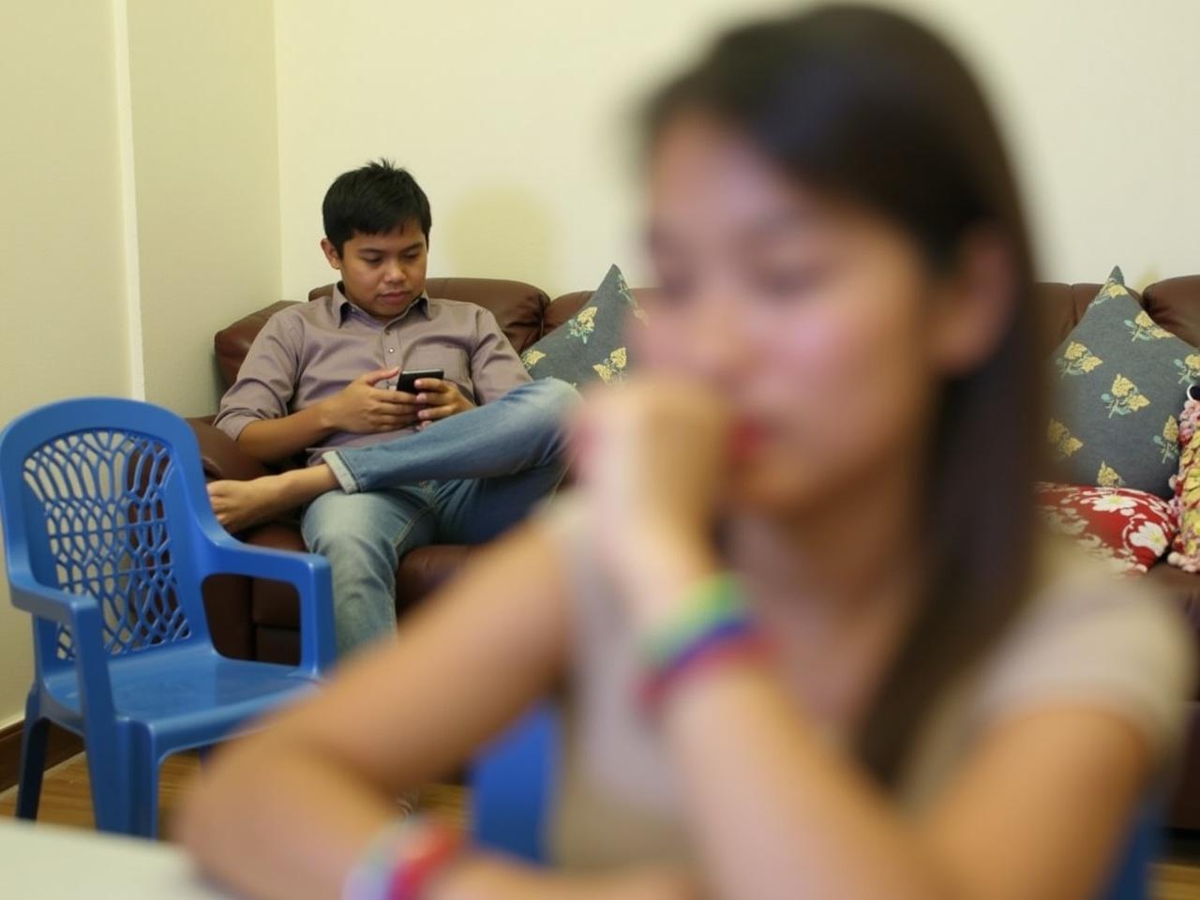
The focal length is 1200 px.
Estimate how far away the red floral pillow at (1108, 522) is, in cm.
219.5
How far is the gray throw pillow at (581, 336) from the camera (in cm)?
283.4
